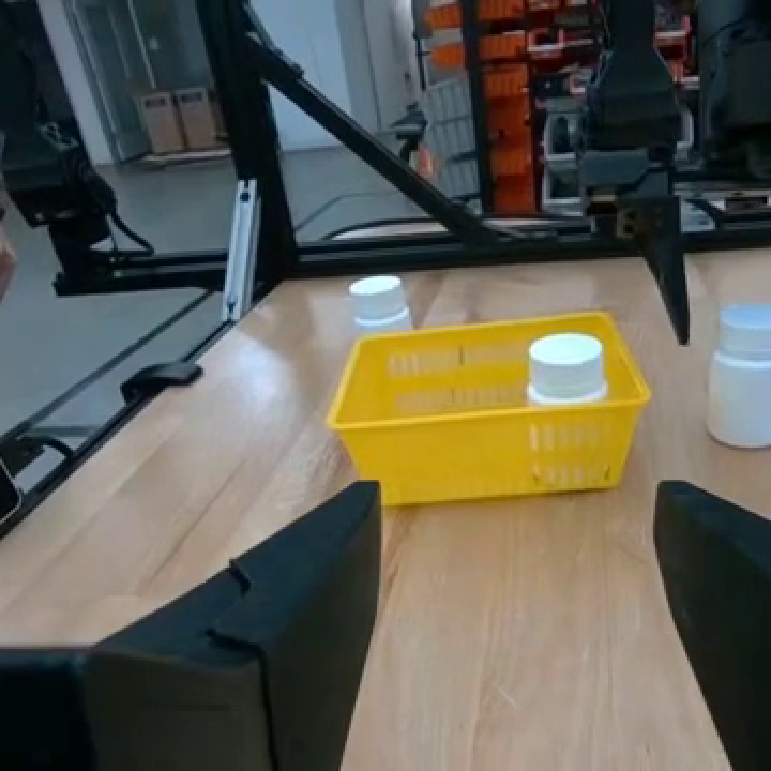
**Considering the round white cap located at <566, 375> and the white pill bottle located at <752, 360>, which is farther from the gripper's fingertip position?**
The white pill bottle

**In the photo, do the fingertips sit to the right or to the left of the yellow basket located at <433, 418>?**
Right

